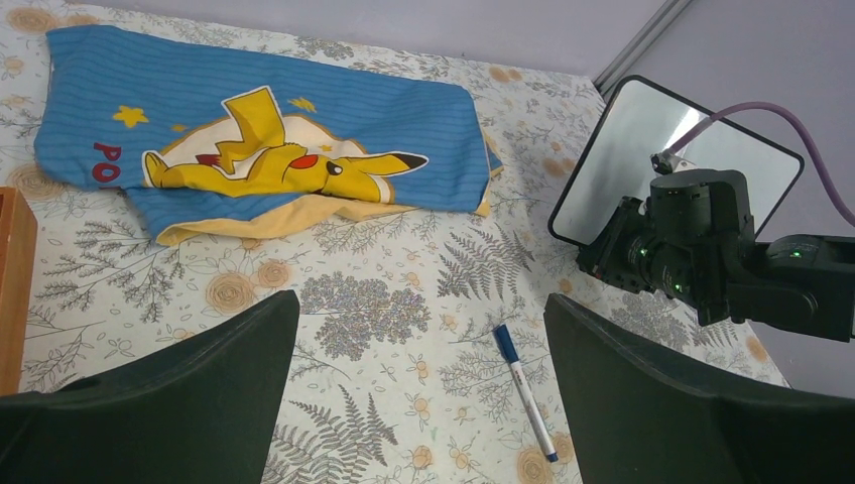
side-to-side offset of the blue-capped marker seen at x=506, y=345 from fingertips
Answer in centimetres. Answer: right: 8.4 cm
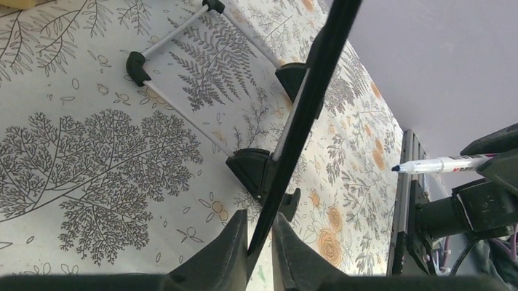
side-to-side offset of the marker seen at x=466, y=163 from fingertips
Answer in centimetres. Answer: right: 12.6 cm
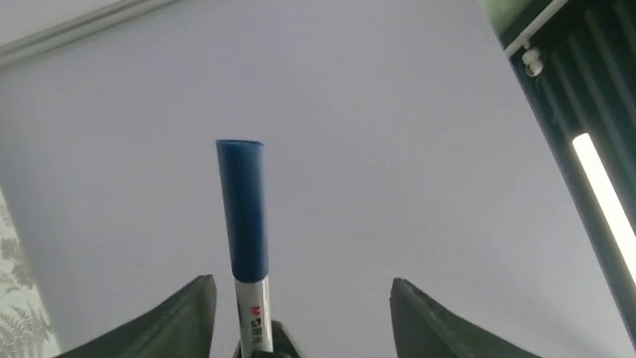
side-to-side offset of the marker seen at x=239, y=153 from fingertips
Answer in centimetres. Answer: left: 1.5 cm
